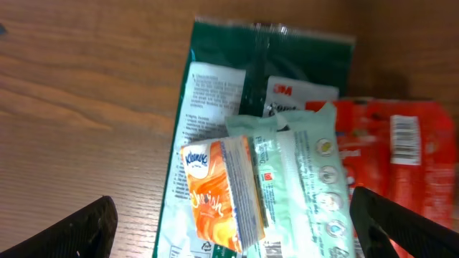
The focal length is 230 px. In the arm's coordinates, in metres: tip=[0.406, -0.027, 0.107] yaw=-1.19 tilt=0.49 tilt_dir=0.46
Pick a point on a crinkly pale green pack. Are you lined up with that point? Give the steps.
Crinkly pale green pack: at (300, 175)
Where the gripper would land: (231, 188)
Gap right in the image ≈ 0.048 m
Gap up in the image ≈ 0.007 m
Image right, in the arm's axes = (cos(yaw), sin(yaw)) = (cos(-1.19), sin(-1.19)) = (0.372, -0.928)
Image up, in the arm's axes = (-sin(yaw), cos(yaw)) = (0.928, 0.372)
Move = gap right * image right + gap up * image up = 0.048 * (0.372, -0.928) + 0.007 * (0.928, 0.372) = (0.024, -0.042) m
New position = tip + move = (0.406, -0.027) + (0.024, -0.042) = (0.430, -0.069) m
Distance to move = sqrt(0.024^2 + (-0.042)^2) = 0.048 m
Lined up (within 0.02 m)? 0.048 >= 0.02, so no
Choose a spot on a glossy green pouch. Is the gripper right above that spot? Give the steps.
Glossy green pouch: at (249, 58)
Where the gripper would land: (231, 188)
Gap right in the image ≈ 0.014 m
Gap up in the image ≈ 0.101 m
Image right, in the arm's axes = (cos(yaw), sin(yaw)) = (cos(-1.19), sin(-1.19)) = (0.372, -0.928)
Image up, in the arm's axes = (-sin(yaw), cos(yaw)) = (0.928, 0.372)
Move = gap right * image right + gap up * image up = 0.014 * (0.372, -0.928) + 0.101 * (0.928, 0.372) = (0.099, 0.025) m
New position = tip + move = (0.406, -0.027) + (0.099, 0.025) = (0.505, -0.002) m
Distance to move = sqrt(0.099^2 + 0.025^2) = 0.102 m
Lined up (within 0.02 m)? 0.102 >= 0.02, so no
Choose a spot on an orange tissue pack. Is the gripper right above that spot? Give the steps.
Orange tissue pack: at (216, 158)
Where the gripper would land: (231, 188)
Gap right in the image ≈ -0.010 m
Gap up in the image ≈ 0.019 m
Image right, in the arm's axes = (cos(yaw), sin(yaw)) = (cos(-1.19), sin(-1.19)) = (0.372, -0.928)
Image up, in the arm's axes = (-sin(yaw), cos(yaw)) = (0.928, 0.372)
Move = gap right * image right + gap up * image up = -0.010 * (0.372, -0.928) + 0.019 * (0.928, 0.372) = (0.014, 0.016) m
New position = tip + move = (0.406, -0.027) + (0.014, 0.016) = (0.420, -0.011) m
Distance to move = sqrt(0.014^2 + 0.016^2) = 0.021 m
Lined up (within 0.02 m)? 0.021 >= 0.02, so no
